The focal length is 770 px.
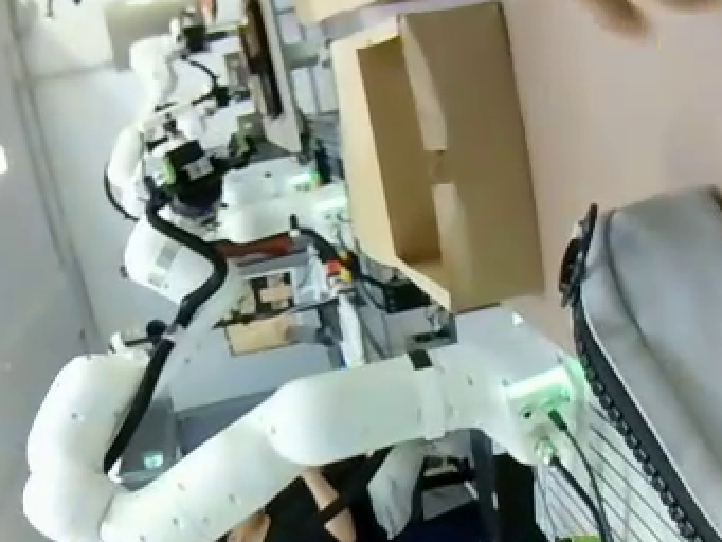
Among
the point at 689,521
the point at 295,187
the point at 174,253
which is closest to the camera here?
the point at 689,521

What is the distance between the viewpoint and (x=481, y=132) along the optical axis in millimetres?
601

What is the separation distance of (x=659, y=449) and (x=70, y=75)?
243.47 inches

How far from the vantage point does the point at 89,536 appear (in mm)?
916

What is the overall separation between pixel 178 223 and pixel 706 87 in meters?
0.803

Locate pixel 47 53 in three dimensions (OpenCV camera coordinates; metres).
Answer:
(-2.445, -1.794, 5.673)

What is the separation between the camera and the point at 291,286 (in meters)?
3.332

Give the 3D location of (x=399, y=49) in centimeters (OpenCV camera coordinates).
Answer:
(4.0, -22.2, 75.6)

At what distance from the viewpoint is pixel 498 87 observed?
59.7 centimetres

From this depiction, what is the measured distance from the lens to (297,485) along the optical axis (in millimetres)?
2918

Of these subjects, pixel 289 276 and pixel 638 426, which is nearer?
pixel 638 426

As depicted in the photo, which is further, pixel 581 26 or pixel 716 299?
pixel 581 26

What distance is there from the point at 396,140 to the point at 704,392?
0.513 metres

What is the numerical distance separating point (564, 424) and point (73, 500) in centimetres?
63.5

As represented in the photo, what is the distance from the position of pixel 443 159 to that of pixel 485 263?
0.092m

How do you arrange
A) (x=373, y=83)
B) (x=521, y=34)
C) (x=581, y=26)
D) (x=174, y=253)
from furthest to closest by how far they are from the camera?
1. (x=174, y=253)
2. (x=373, y=83)
3. (x=521, y=34)
4. (x=581, y=26)

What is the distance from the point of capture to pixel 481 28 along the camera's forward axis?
58.5 centimetres

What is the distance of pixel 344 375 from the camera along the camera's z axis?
3.122 feet

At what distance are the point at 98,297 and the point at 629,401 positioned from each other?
623.6 cm

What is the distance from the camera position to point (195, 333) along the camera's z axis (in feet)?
3.665

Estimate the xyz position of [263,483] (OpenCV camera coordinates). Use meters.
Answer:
(-0.120, 0.264, 0.930)

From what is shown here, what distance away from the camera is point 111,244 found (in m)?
6.064

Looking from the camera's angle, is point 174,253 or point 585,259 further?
point 174,253
